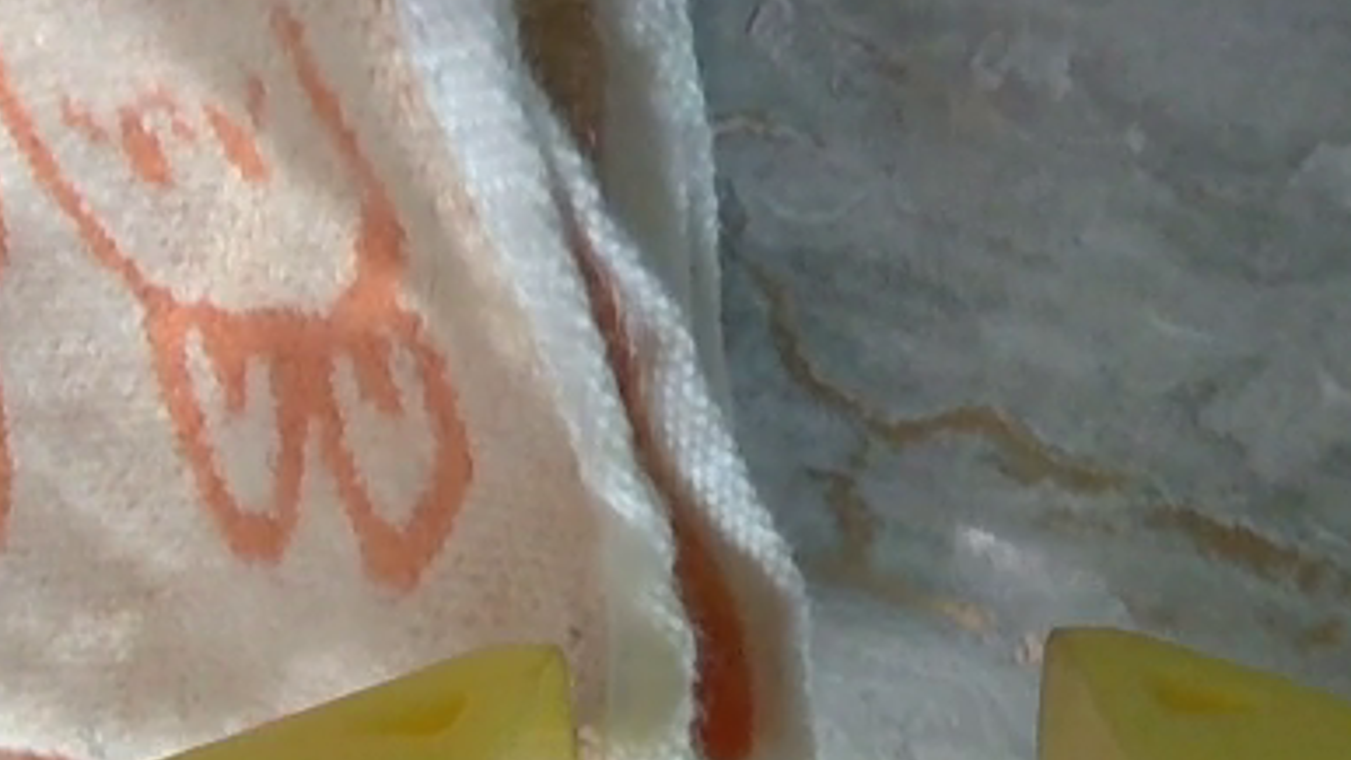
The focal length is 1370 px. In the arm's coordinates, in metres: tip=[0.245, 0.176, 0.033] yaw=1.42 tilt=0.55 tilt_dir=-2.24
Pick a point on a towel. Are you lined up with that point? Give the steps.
Towel: at (194, 253)
Spot straight below the gripper: (920, 581)
Offset right in the image ~ -0.058 m
Offset up in the image ~ 0.027 m
Image right, in the arm's axes = (cos(yaw), sin(yaw)) = (cos(1.42), sin(1.42)) = (0.150, 0.989)
Image up, in the arm's axes = (-sin(yaw), cos(yaw)) = (-0.989, 0.150)
Move = offset right * image right + offset up * image up = -0.058 * (0.150, 0.989) + 0.027 * (-0.989, 0.150) = (-0.035, -0.053) m
Target = tip + move = (0.245, 0.176) + (-0.035, -0.053) = (0.210, 0.123) m
Length of the move = sqrt((-0.035)**2 + (-0.053)**2) = 0.064 m
Lined up (within 0.02 m)? 0.064 >= 0.02, so no
